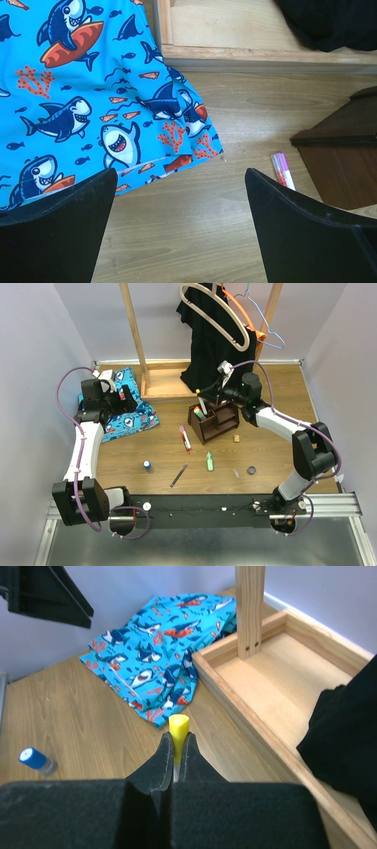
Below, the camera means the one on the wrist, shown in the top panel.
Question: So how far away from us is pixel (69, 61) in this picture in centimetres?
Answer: 26.7 cm.

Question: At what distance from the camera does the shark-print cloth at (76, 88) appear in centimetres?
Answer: 29.3 cm.

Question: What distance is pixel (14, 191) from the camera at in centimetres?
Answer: 27.1 cm.

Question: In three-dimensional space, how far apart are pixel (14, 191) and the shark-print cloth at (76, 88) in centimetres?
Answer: 14.4 cm.

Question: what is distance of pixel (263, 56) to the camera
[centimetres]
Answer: 32.4 cm.

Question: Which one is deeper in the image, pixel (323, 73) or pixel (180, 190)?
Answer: Pixel (323, 73).

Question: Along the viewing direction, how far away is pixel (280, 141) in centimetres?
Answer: 38.7 cm.

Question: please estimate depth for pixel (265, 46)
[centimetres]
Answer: 38.3 cm.

